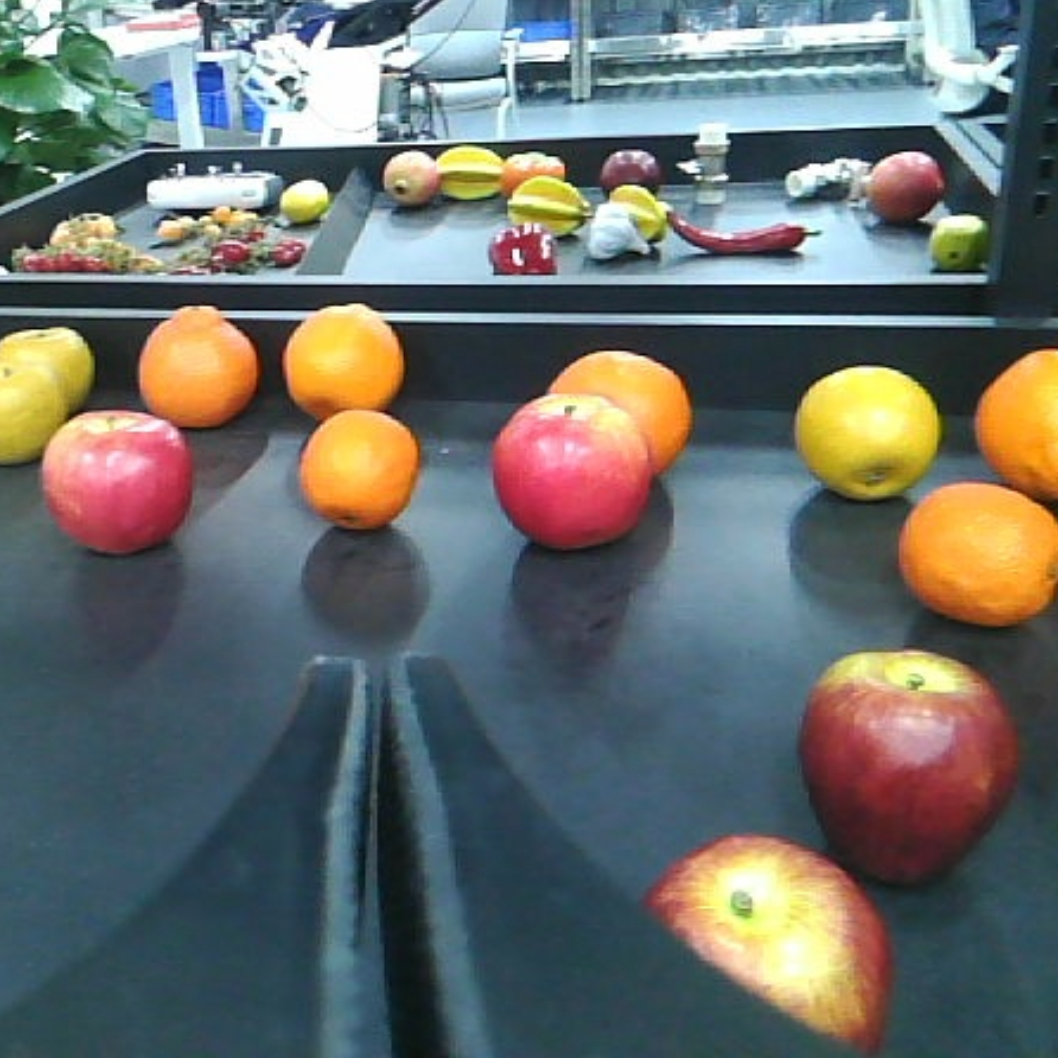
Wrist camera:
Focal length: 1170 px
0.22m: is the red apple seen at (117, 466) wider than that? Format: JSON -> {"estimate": false}
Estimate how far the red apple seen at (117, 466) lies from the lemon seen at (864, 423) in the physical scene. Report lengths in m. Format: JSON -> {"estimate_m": 0.454}
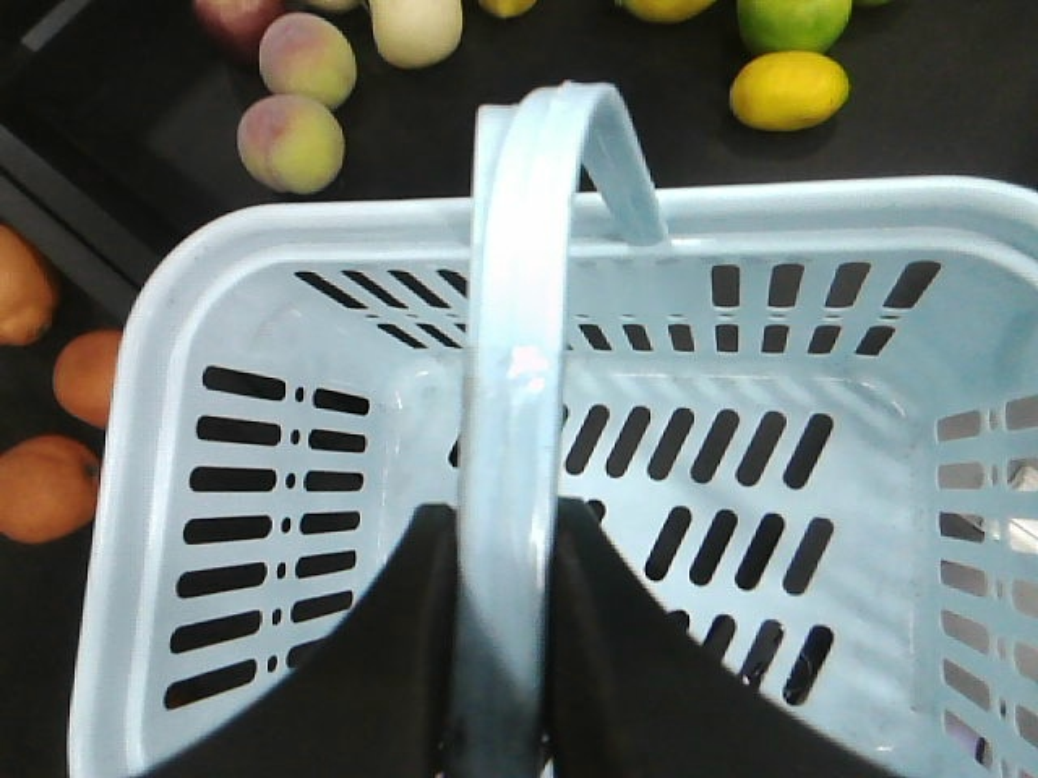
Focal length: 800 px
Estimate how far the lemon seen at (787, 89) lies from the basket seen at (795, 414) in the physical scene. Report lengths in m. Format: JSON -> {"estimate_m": 0.329}
